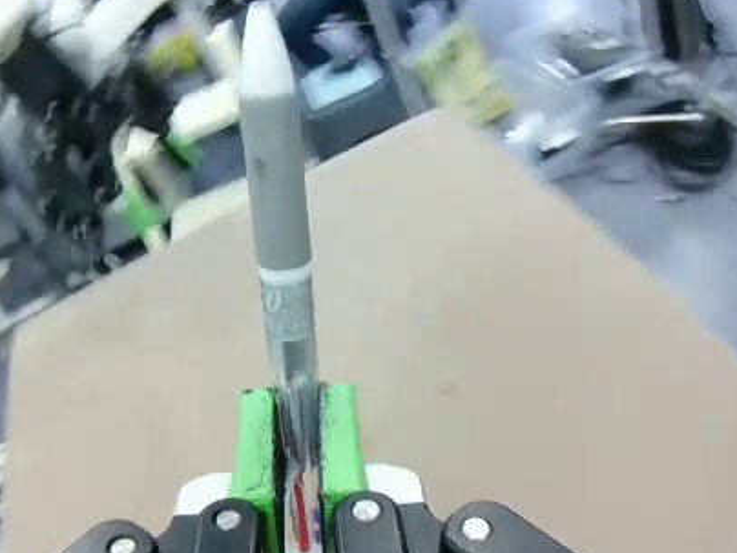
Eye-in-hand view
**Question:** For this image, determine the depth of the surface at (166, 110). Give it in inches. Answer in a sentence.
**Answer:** The surface at (166, 110) appears at a camera distance of 19.3 inches.

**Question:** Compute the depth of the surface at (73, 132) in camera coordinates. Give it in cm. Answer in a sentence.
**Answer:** Looking through the camera, the surface at (73, 132) is about 42.1 centimeters away.

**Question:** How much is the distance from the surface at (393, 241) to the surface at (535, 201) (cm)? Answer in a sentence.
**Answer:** The straight-line distance between the surface at (393, 241) and the surface at (535, 201) is 13.7 centimeters.

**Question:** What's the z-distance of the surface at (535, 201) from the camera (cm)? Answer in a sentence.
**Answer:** The depth of the surface at (535, 201) is 59.4 centimeters.

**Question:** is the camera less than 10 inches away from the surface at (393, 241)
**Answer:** Nope

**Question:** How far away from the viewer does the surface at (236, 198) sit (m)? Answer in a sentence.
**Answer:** Relative to the camera, the surface at (236, 198) sits at a depth of 1.608 meters.

